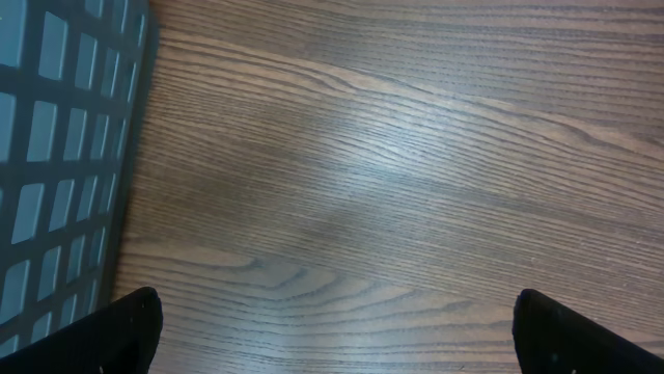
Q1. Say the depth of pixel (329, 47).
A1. 26.5 cm

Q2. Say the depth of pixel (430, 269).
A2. 28.1 cm

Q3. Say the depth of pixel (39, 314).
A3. 17.6 cm

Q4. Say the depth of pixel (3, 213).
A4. 13.6 cm

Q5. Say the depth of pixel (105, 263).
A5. 25.0 cm

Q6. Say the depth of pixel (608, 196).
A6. 27.8 cm

